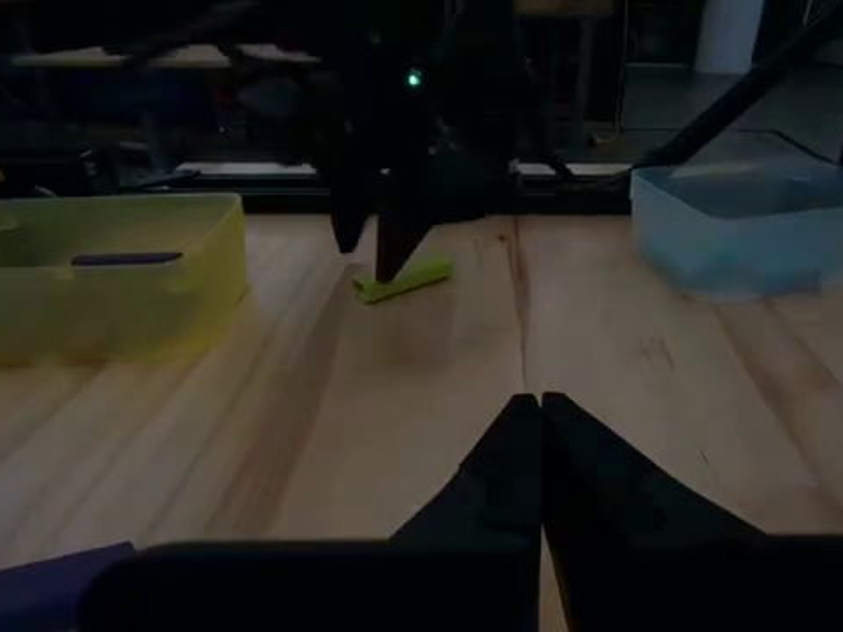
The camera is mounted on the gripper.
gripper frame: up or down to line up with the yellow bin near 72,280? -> down
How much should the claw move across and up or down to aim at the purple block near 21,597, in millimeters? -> left: 177mm, then down: 106mm
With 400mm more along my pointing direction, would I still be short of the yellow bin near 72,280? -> no
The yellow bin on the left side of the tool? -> yes
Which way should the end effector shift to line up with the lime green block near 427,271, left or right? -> left
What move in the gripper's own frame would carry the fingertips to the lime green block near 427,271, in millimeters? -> left: 57mm, then down: 56mm, then forward: 321mm
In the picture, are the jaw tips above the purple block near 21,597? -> yes
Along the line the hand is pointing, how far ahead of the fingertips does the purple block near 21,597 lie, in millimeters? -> 58mm
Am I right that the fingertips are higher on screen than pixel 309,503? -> yes
